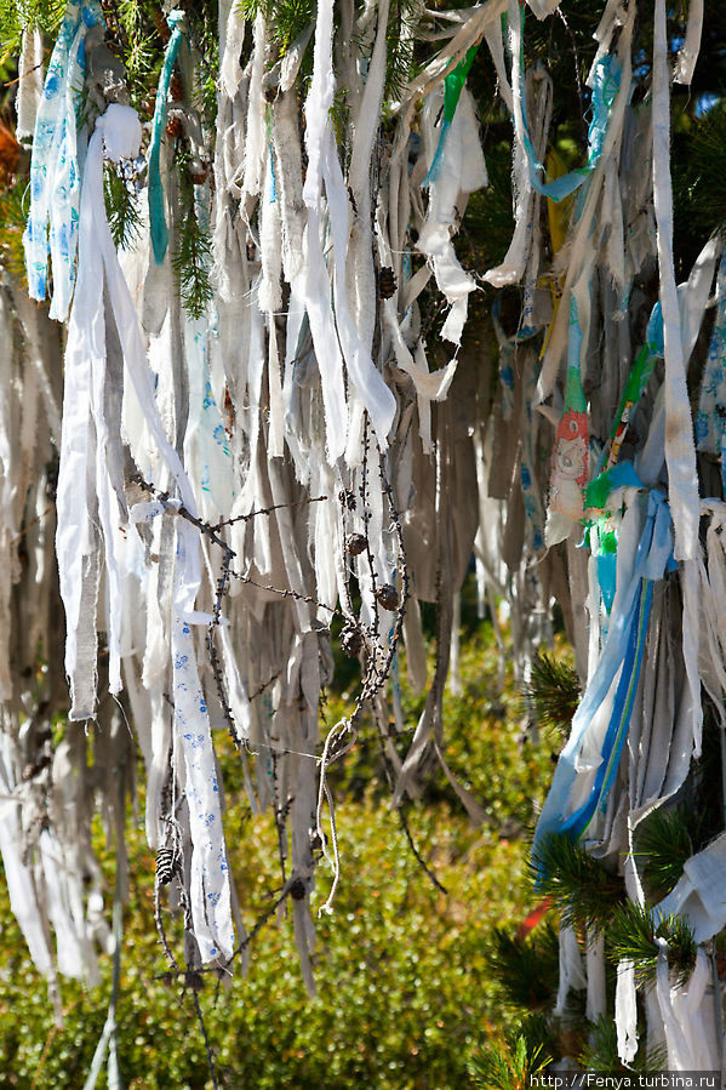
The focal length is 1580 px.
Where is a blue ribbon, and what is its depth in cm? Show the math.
Position in the image: (605, 675)
Edge pixels: (536, 857), (663, 497)
Size in pixels = sqrt((663 - 536)^2 + (857 - 497)^2) = 382 px
Real size: about 33.1 cm
Depth = focal length * real size / size in pixels = 1580 * 33.1 / 382 = 136.9 cm
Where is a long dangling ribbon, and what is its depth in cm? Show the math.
Position in the image: (99, 492)
Edge pixels: (112, 104), (203, 959)
Size in pixels = sqrt((203 - 112)^2 + (959 - 104)^2) = 860 px
Real size: about 67.5 cm
Depth = focal length * real size / size in pixels = 1580 * 67.5 / 860 = 124.0 cm
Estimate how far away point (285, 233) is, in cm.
123.6
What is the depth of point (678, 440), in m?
1.215
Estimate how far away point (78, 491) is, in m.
1.235
